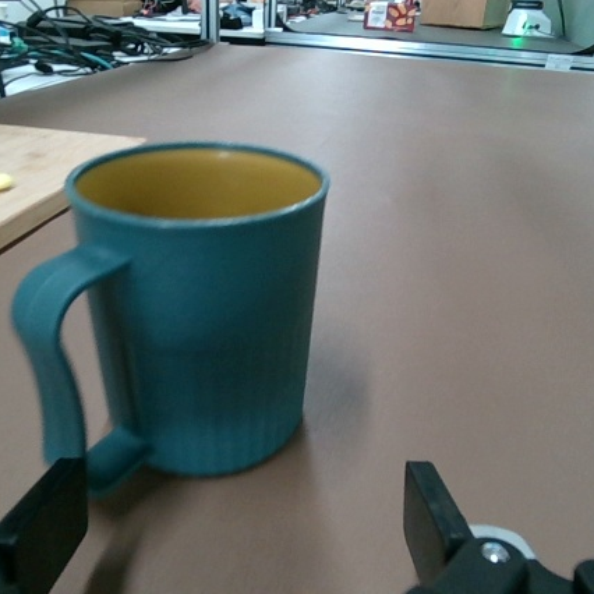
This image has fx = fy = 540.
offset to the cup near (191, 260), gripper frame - 0.014m to the left, 0.065m up, 0.013m back
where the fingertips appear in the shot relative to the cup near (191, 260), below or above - below
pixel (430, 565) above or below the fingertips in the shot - below
